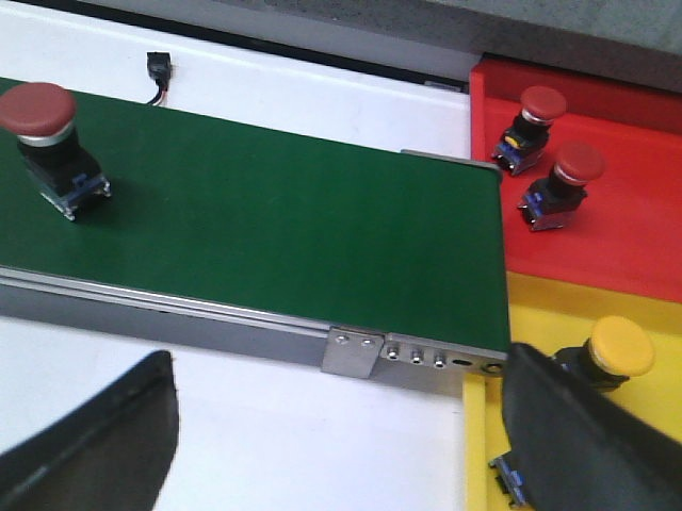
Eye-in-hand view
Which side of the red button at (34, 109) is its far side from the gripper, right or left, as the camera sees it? left
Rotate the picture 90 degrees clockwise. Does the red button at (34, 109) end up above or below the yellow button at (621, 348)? above
